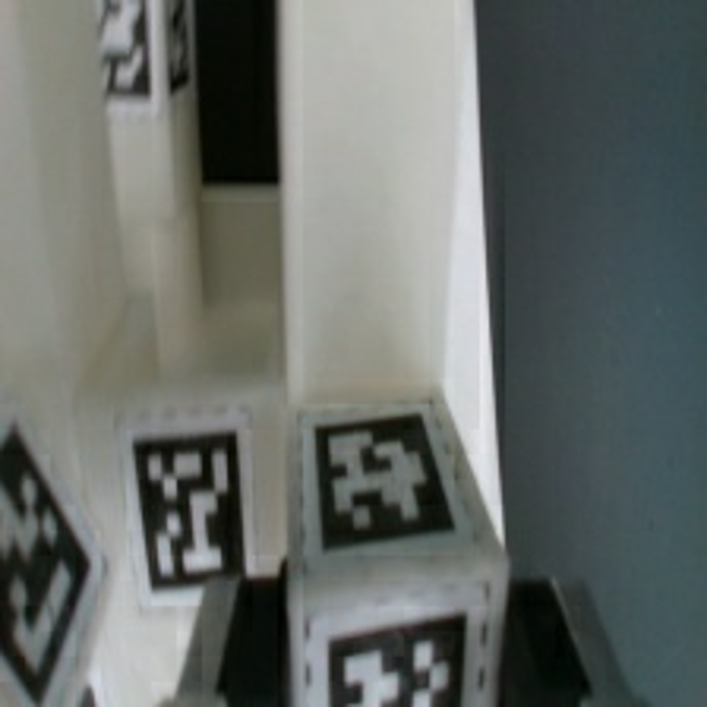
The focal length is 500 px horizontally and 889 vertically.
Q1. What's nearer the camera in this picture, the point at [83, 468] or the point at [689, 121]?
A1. point at [83, 468]

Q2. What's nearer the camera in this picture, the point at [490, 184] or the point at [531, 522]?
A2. point at [490, 184]

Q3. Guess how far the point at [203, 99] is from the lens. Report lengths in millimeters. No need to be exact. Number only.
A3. 181

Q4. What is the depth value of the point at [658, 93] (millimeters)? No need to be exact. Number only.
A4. 190

